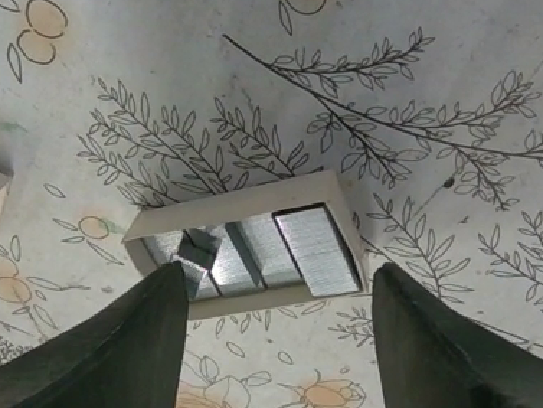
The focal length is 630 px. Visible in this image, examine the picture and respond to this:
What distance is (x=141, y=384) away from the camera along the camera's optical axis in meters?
0.102

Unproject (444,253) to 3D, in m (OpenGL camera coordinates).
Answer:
(0.045, -0.013, -0.160)

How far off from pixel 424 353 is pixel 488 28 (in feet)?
0.230

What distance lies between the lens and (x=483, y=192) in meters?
0.148

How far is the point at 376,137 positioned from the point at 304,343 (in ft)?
0.241

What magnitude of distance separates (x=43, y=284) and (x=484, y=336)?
138 mm

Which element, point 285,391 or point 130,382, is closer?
point 130,382

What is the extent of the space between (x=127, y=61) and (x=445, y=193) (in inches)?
3.18

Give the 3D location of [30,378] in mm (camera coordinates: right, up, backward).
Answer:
(-31, -22, -80)

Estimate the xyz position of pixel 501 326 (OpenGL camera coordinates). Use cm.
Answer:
(6.4, -3.4, -17.1)

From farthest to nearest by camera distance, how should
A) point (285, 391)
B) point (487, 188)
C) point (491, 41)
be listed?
point (285, 391)
point (487, 188)
point (491, 41)

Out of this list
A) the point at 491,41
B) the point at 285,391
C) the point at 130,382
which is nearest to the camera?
the point at 130,382

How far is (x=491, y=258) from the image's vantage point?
158 mm

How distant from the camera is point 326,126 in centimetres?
14.4

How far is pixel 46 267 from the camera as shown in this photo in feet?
0.606

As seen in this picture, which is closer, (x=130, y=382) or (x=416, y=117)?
(x=130, y=382)

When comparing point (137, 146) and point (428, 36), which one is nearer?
point (428, 36)

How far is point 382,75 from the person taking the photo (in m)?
0.135

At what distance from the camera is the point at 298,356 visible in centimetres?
19.1

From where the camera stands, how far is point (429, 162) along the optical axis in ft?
0.476

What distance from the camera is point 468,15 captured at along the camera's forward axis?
12.5 centimetres

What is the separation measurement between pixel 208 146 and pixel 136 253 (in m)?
0.032

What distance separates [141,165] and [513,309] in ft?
0.347
